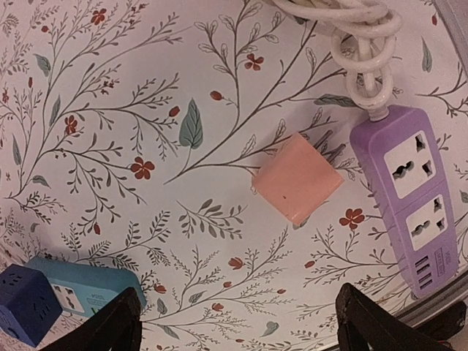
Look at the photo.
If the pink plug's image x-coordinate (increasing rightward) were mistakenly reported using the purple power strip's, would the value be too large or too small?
Too large

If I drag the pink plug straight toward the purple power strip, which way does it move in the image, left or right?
Right

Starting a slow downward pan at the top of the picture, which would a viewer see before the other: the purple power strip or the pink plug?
The pink plug

